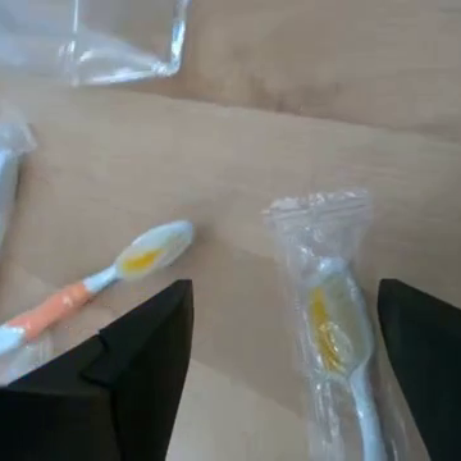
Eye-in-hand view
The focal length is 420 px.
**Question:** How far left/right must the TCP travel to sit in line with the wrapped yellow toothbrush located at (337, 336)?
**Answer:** right: 1.5 cm

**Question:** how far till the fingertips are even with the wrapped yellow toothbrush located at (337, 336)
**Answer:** 0.8 cm

